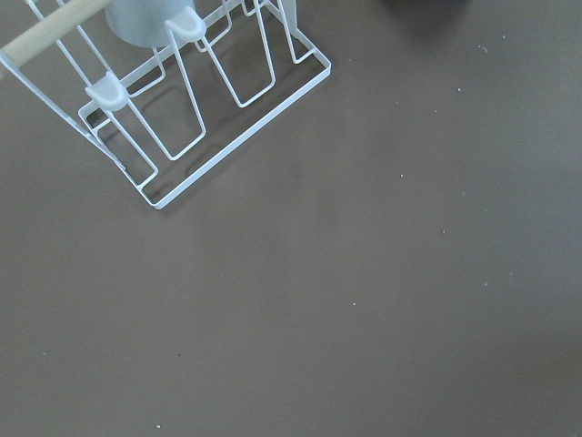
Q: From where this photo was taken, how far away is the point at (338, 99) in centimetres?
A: 43.3
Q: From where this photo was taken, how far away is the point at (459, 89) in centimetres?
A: 43.1
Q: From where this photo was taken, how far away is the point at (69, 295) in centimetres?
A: 39.7
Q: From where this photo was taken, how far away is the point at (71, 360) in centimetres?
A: 38.4
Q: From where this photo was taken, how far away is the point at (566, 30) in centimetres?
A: 44.3
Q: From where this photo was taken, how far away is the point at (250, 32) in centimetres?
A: 45.2
